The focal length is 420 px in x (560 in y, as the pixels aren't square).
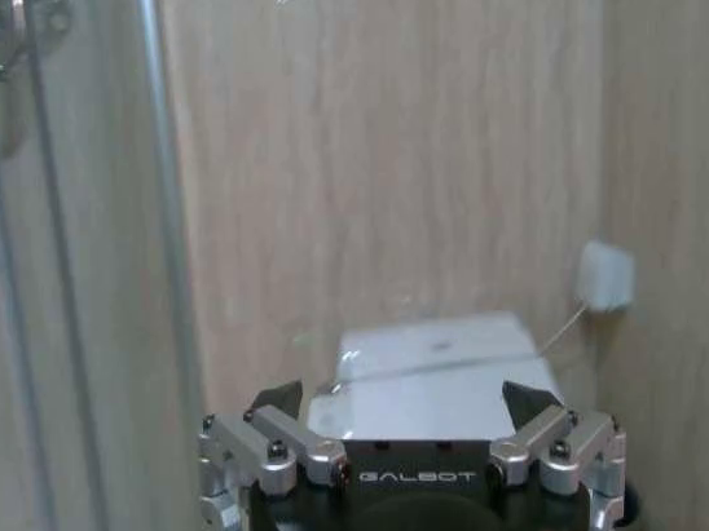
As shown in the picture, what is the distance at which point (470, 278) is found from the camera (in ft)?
3.334

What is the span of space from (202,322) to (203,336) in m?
0.026

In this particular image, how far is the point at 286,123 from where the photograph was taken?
0.972 m

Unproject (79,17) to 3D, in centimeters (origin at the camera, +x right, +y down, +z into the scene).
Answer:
(-57.6, -39.2, 91.2)

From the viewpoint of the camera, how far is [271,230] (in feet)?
3.284

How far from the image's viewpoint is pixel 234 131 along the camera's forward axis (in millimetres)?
973

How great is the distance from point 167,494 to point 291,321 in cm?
43.1

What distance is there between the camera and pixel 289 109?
0.968 meters

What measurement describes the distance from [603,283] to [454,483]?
0.918 meters

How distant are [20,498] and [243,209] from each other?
75.7cm

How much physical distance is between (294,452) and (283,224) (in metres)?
0.882

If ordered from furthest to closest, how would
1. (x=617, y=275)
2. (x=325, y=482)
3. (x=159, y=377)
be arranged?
(x=159, y=377), (x=617, y=275), (x=325, y=482)

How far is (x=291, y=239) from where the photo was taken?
1004mm

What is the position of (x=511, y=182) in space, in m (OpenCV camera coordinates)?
(0.381, -0.151, 0.987)

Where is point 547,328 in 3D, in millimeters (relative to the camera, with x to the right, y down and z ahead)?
(489, 119, 1028)

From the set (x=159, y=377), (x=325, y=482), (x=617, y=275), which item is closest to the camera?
(x=325, y=482)

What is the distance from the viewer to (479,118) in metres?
0.971

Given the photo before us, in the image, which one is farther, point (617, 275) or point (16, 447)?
point (16, 447)

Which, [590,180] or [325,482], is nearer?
[325,482]

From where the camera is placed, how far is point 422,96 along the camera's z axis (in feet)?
3.170

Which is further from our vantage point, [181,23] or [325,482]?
[181,23]

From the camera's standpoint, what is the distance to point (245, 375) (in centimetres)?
104.4

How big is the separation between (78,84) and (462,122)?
849 millimetres
